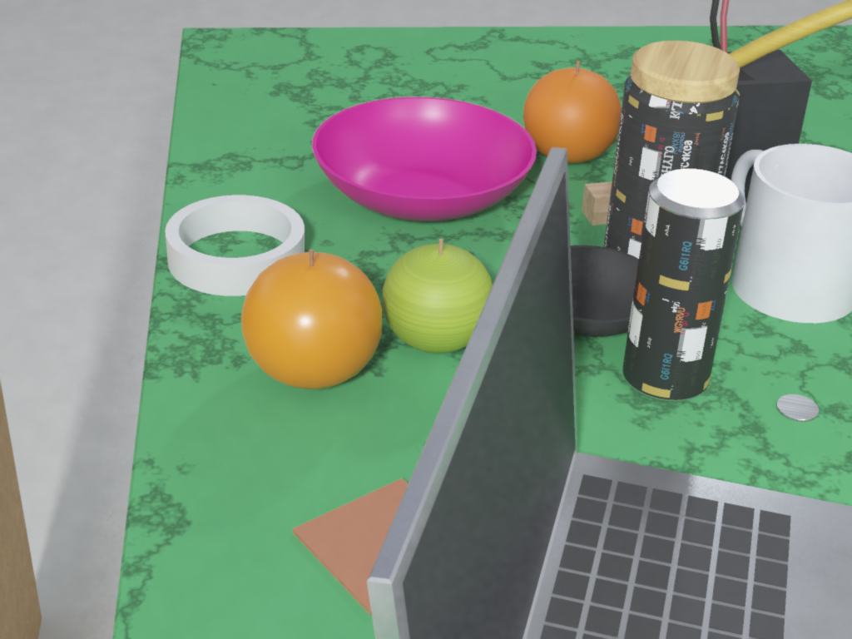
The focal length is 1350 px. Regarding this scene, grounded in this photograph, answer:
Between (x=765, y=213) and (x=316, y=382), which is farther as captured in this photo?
(x=765, y=213)

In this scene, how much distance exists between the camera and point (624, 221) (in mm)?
898

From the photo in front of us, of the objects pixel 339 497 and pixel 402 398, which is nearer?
pixel 339 497

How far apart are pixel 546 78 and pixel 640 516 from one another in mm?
440

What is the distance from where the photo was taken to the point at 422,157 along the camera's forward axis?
1.046 meters

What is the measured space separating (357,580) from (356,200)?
0.350 m

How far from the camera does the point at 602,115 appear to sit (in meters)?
1.020

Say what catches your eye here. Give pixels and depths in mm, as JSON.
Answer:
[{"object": "mug", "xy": [795, 233], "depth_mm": 854}, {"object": "cube", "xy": [596, 202], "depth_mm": 972}]

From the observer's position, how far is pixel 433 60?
4.001 feet

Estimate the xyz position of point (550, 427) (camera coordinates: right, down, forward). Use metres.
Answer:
(0.061, 0.053, 0.656)

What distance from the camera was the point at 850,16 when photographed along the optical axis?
92.4 centimetres

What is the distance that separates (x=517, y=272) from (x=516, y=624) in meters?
0.163

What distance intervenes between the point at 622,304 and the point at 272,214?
0.824ft

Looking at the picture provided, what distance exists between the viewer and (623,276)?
901mm

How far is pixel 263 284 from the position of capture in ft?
2.543

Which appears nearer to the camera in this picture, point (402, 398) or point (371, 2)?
point (402, 398)

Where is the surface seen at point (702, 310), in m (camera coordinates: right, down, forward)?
(0.158, -0.005, 0.769)

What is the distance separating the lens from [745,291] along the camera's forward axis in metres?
0.902
